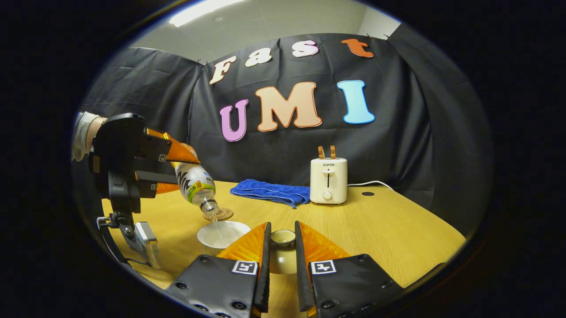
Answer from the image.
Prompt: camera to point <214, 102> distance pls
A) 163.3 cm
B) 100.5 cm
C) 61.9 cm
Response: B) 100.5 cm

Prompt: Say whether point <285, 238> sits closer to the lens than the toaster @ <328, 181> does.
A) Yes
B) No
Response: A) Yes

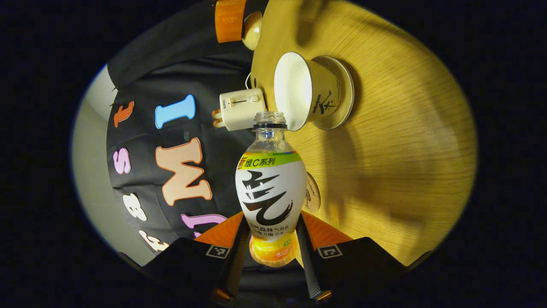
Prompt: camera to point <283, 148> distance pls
A) 9.9 cm
B) 17.9 cm
Response: A) 9.9 cm

Prompt: Say whether point <372, 144> sits closer to the lens than the coaster @ <312, 192> does.
A) Yes
B) No
Response: A) Yes

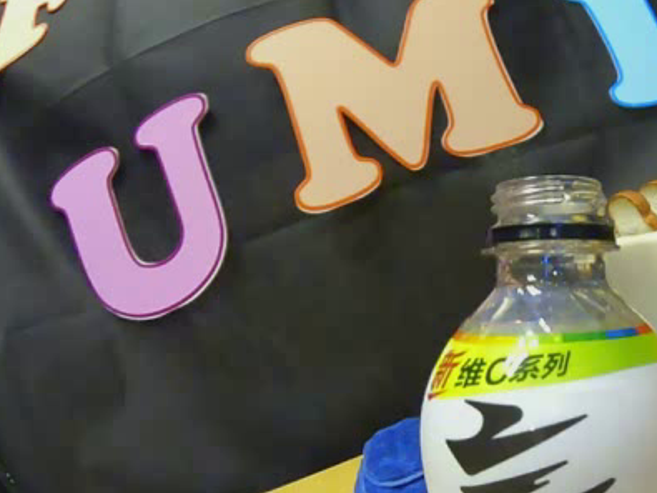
Prompt: camera to point <258, 194> distance pls
A) 132.6 cm
B) 71.0 cm
Response: B) 71.0 cm

Prompt: Say whether point <240, 338> sits closer to the lens than point <589, 252> does.
A) Yes
B) No
Response: B) No

